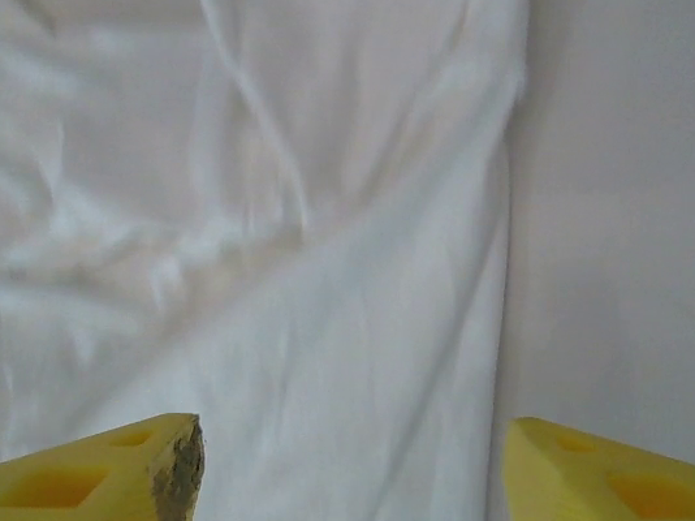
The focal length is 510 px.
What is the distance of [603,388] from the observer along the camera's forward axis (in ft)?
0.63

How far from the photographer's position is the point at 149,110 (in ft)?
0.96

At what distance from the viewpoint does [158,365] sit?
10.89 inches

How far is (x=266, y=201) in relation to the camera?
25.7 centimetres

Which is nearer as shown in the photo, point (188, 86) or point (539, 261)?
point (539, 261)

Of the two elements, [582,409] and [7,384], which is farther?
[7,384]

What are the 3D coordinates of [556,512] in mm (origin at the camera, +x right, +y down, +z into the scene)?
(30, 36, 73)

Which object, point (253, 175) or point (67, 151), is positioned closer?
point (253, 175)

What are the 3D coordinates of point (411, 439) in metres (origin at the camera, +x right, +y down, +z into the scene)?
(0.028, 0.077, 0.219)

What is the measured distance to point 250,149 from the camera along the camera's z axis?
0.862 feet

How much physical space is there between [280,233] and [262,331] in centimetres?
4.9

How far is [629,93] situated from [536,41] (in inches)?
1.68

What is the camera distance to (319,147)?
0.25m

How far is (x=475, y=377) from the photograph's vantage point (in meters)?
0.21

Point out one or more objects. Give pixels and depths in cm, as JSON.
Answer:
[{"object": "shirt", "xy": [298, 270], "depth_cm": 24.7}]

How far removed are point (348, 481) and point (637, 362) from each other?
12.9 centimetres

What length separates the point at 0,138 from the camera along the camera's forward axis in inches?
13.60

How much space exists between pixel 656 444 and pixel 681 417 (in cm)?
1.3
